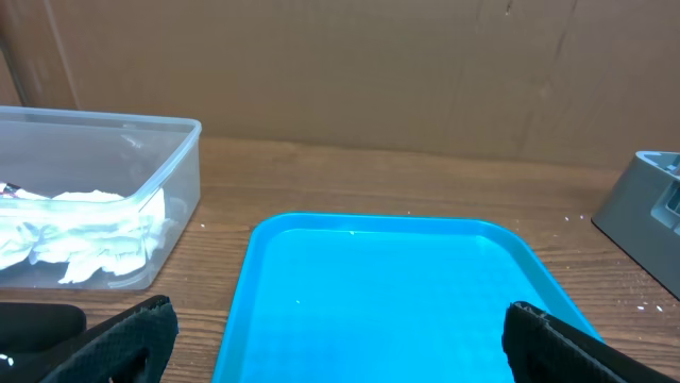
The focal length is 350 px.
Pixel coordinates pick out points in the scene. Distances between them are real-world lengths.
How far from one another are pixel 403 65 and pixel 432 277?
346 millimetres

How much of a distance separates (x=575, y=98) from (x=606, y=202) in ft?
0.712

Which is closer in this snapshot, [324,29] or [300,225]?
[300,225]

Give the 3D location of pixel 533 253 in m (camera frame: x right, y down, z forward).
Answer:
(0.208, 0.066, 0.369)

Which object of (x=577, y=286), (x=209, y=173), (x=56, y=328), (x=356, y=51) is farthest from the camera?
(x=356, y=51)

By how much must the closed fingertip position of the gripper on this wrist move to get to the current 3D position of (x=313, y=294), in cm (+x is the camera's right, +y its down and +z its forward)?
(-2.4, 5.9, 21.8)

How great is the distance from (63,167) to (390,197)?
40.0cm

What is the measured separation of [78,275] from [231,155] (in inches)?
11.07

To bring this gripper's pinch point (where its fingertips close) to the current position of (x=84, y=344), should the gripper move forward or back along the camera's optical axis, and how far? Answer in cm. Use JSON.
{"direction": "back", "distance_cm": 3.0}

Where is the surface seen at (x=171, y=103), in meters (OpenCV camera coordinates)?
(-0.282, -0.147, 0.571)

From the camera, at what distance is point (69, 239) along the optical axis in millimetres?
286

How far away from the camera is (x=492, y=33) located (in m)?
0.519

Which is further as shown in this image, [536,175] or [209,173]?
[536,175]

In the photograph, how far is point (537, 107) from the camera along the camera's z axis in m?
0.583

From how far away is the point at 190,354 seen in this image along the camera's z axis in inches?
10.03

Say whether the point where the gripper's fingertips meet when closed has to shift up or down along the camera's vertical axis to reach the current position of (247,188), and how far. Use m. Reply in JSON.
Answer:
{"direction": "up", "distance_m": 0.038}

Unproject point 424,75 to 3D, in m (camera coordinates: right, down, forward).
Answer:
(0.133, -0.187, 0.551)

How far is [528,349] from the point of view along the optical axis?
8.4 cm

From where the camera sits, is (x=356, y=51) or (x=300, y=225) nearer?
(x=300, y=225)

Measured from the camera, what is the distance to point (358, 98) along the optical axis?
57.0 cm

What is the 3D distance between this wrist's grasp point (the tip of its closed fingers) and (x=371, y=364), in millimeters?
191

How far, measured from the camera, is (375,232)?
0.400 metres

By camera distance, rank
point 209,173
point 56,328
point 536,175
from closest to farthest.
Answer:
point 56,328 < point 209,173 < point 536,175

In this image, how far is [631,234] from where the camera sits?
1.343ft

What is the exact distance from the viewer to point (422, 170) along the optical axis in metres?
0.555

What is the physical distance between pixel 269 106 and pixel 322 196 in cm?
21.0

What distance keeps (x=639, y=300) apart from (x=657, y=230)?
9.2cm
